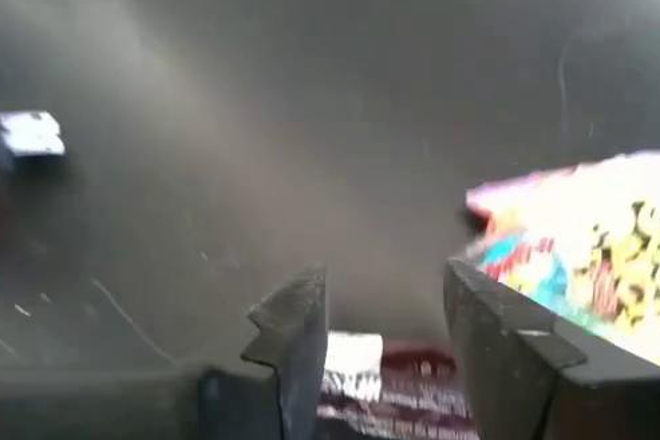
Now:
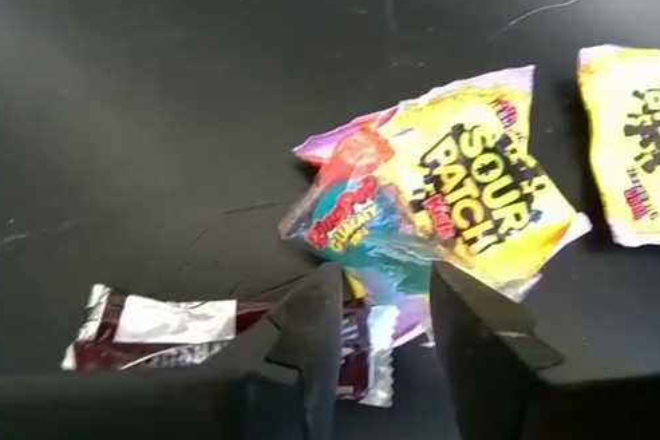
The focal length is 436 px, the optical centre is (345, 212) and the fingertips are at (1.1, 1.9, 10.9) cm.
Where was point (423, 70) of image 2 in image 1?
[594, 138]
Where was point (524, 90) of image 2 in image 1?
out of view
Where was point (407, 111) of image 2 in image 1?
[585, 175]
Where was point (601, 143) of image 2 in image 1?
out of view
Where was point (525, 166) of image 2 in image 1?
out of view
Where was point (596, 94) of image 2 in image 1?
out of view
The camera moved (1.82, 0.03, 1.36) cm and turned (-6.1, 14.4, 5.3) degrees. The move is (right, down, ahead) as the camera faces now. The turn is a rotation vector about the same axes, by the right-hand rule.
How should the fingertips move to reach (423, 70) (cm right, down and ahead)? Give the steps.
Same point in image 1: (594, 138)
Lens distortion: small
Without the rotation = (594, 138) rotated by (6.1, -14.4, -5.3) degrees = (460, 83)
Parallax in x = 460 - 423 = 37 px
Pixels from centre = 460 - 345 = 115 px
Depth = (focal length · move right - pixels from centre · move ahead) / parallax = (436 · 1.82 - 115 · 1.36) / 37 = (793.52 - 156.4) / 37 = 637.12 / 37 = 17.2 cm
Right of the camera = (x - centre x) · depth / focal length = (423 - 345) · 17.2 / 436 = 3.1 cm
Down from the camera = (y - centre y) · depth / focal length = (70 - 212) · 17.2 / 436 = -5.6 cm
Offset = (right, down, depth) - fingertips = (3.1, -5.6, 17.2) - (1.1, 1.9, 10.9) = (2.0, -7.5, 6.3) cm
Between the fingers? no
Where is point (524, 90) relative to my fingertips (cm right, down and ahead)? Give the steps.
Same point in image 1: out of view, so can't triangulate
Depth by eye ≈ 14.4 cm
Right of the camera = (x - centre x) · depth / focal length = (524 - 345) · 14.4 / 436 = 5.9 cm
Down from the camera = (y - centre y) · depth / focal length = (90 - 212) · 14.4 / 436 = -4.0 cm
Offset = (right, down, depth) - fingertips = (5.9, -4.0, 14.4) - (1.1, 1.9, 10.9) = (4.8, -5.9, 3.5) cm
Between the fingers? no
